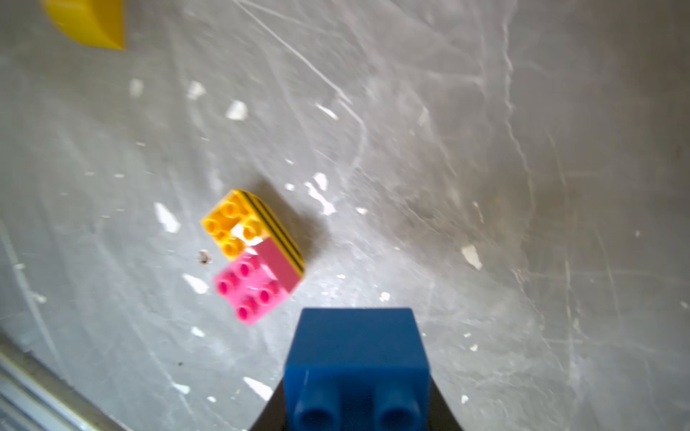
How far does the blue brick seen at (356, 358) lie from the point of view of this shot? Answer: Looks like 6.0 centimeters.
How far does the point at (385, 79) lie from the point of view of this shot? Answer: Looks like 13.9 centimeters.
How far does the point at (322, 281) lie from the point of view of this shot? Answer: Looks like 16.7 centimeters.
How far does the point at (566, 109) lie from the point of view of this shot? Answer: Looks like 12.9 centimeters.
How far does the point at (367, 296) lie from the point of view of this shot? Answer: Looks like 16.3 centimeters.
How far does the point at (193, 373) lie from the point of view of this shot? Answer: Looks like 19.8 centimeters.
